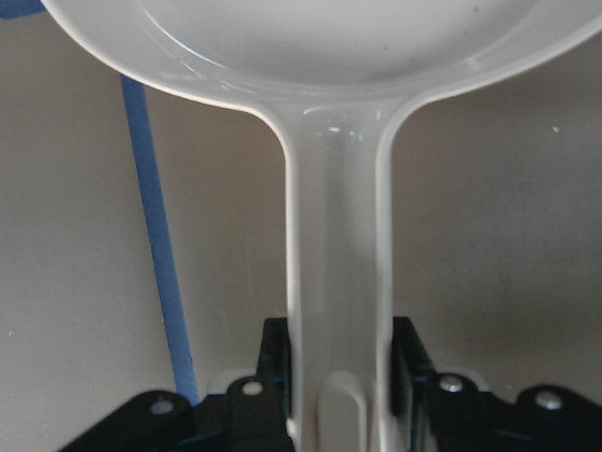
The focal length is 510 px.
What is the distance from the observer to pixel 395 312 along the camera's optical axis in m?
0.22

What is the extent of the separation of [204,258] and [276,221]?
0.121ft

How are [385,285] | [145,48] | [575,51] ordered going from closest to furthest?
[385,285] < [145,48] < [575,51]

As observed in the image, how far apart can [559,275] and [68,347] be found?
22.3 centimetres

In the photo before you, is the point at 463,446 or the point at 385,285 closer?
the point at 463,446

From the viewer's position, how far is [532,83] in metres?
0.21

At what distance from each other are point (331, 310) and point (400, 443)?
0.179ft

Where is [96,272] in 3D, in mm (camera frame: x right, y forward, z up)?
(-95, 233, -21)

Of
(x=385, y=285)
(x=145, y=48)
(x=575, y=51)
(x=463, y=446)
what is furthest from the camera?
(x=575, y=51)

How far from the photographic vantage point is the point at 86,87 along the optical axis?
0.23m

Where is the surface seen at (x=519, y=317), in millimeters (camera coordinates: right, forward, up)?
(94, 216, -40)

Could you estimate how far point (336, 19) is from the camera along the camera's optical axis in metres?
0.20

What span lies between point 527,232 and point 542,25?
82 millimetres

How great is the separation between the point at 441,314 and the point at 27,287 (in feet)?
0.63

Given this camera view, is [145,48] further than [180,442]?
Yes

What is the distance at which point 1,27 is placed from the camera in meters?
0.23

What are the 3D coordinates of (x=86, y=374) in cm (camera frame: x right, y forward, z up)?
(-10.1, 23.6, -7.0)

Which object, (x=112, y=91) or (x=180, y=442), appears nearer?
(x=180, y=442)

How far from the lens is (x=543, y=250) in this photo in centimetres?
21.4

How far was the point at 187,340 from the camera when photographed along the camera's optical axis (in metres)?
0.23

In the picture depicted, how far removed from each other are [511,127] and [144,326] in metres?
0.18

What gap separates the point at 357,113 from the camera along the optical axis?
157mm

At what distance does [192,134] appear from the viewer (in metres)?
0.23
